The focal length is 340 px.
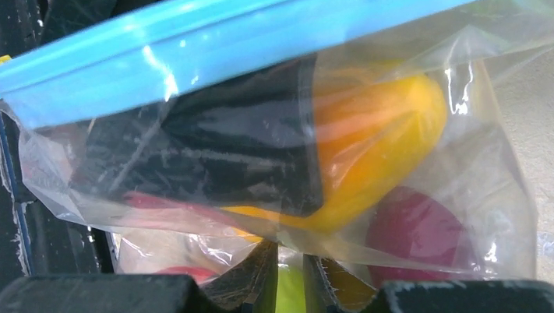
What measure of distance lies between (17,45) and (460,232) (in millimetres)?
350

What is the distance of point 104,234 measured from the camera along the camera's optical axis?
25.5 cm

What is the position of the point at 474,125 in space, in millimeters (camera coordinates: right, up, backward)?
(115, 18, -190)

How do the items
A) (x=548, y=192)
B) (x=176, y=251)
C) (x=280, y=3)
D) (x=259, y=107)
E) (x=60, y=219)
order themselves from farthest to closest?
(x=60, y=219), (x=176, y=251), (x=548, y=192), (x=259, y=107), (x=280, y=3)

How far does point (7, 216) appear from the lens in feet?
0.90

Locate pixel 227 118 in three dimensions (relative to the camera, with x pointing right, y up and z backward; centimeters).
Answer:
(-1.3, 1.0, -9.4)

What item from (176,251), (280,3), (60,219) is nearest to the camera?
(280,3)

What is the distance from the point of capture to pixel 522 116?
0.17 meters

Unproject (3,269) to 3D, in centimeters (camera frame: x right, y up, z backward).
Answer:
(-21.7, -9.0, -27.6)

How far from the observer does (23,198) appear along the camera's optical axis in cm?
27.2

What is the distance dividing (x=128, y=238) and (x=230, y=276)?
0.18 meters

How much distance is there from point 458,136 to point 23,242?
324 mm

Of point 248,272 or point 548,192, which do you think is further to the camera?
point 548,192

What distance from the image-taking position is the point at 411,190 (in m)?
0.19

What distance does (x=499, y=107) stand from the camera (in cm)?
17.8

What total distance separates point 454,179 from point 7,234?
33.1 centimetres

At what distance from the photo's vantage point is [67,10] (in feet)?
0.24

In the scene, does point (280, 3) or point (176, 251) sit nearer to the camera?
point (280, 3)

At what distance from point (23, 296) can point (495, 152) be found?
0.22 meters

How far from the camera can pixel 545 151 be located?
0.17 metres

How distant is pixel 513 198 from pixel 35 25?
359 millimetres

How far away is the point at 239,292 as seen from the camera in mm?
79

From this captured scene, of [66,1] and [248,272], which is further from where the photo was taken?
[248,272]
